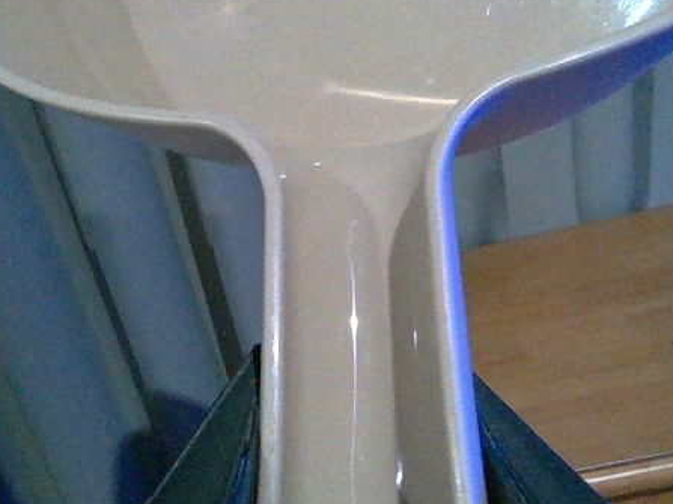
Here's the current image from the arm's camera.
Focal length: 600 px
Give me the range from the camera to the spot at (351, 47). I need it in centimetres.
17.1 centimetres

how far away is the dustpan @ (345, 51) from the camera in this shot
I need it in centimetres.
17.1 centimetres

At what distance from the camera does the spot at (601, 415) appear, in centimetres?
50.2 centimetres

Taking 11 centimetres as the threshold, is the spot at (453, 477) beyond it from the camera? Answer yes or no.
no

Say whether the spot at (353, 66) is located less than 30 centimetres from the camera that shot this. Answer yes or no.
yes

